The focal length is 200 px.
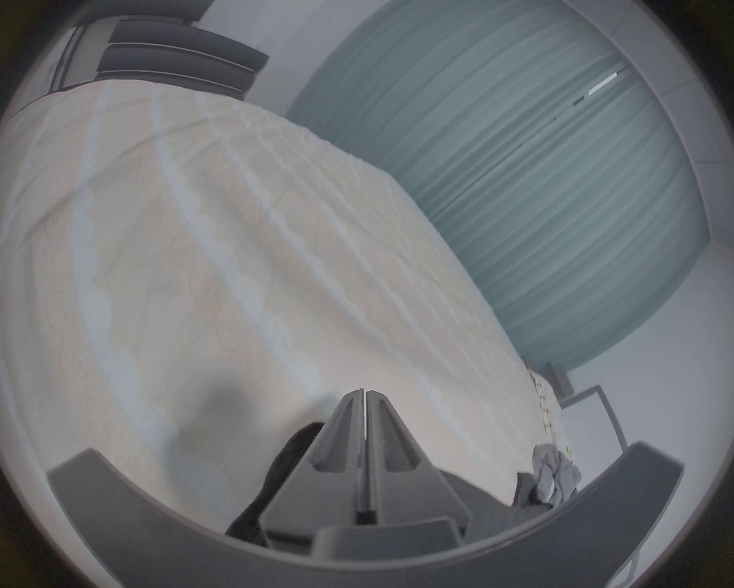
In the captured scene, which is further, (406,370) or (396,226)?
(396,226)

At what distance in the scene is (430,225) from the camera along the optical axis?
88.5cm

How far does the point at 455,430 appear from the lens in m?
0.183

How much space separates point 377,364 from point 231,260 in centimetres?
13.4

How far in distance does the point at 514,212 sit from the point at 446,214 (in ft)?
1.461

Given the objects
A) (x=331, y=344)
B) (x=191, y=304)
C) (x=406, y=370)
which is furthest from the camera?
(x=406, y=370)

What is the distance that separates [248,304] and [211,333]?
1.14 inches

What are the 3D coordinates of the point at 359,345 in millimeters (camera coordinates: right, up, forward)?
(-6, -41, 158)

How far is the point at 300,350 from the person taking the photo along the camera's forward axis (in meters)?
0.119

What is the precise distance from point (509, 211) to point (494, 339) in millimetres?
937

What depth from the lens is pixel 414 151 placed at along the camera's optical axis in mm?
1145

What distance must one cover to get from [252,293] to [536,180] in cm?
152.4

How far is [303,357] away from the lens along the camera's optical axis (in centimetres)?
11.8

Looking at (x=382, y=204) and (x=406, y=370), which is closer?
(x=406, y=370)

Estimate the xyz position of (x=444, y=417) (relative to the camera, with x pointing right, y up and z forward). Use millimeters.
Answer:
(83, -130, 182)

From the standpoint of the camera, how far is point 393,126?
1133mm

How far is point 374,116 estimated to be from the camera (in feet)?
3.782

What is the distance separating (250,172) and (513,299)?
1.564 m

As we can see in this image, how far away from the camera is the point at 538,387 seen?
3.005 feet

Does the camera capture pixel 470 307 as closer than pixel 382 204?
No

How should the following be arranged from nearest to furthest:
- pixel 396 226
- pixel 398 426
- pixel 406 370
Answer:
pixel 398 426 → pixel 406 370 → pixel 396 226

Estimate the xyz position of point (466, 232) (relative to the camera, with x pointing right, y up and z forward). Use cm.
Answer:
(65.6, 40.7, 119.1)

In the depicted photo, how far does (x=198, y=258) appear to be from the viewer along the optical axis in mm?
97
